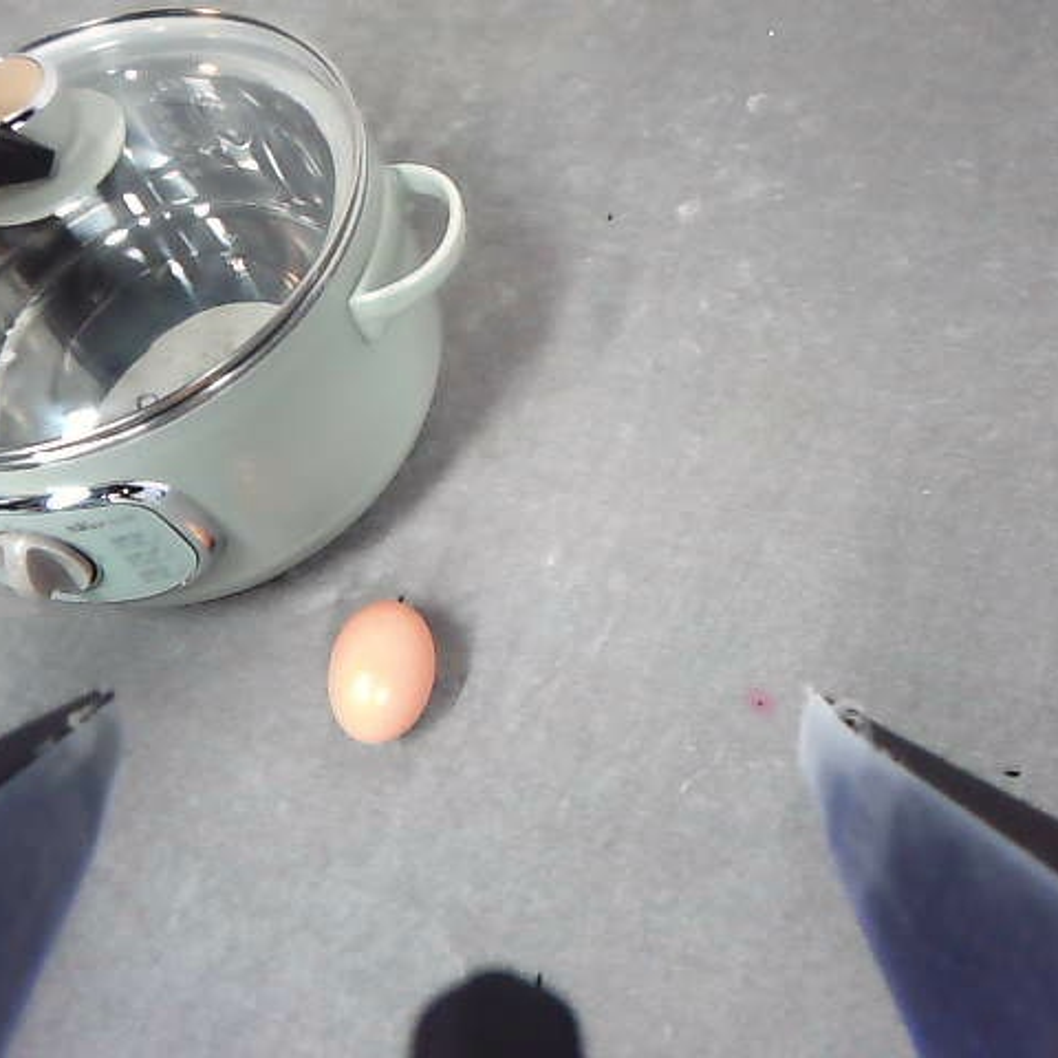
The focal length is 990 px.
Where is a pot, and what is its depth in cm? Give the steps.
Pixel: (316, 430)
Endpoints: (40, 186), (343, 530)
Span in pixels = √((343 − 40)² + (530 − 186)²) = 458 px
True span ≈ 17.1 cm
Distance from the camera = focal length × true span ÷ span in pixels = 990 × 17.1 ÷ 458 = 37.0 cm
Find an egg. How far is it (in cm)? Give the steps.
Pixel: (382, 673)
Endpoints: (382, 600), (382, 741)
Span in pixels = 741 − 600 = 141 px
True span ≈ 5.6 cm
Distance from the camera = focal length × true span ÷ span in pixels = 990 × 5.6 ÷ 141 = 39.3 cm
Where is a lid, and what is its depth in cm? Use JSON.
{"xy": [184, 245], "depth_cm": 48.1}
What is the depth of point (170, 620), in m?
0.46
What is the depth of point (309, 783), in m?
0.41
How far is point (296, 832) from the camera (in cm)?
39.8
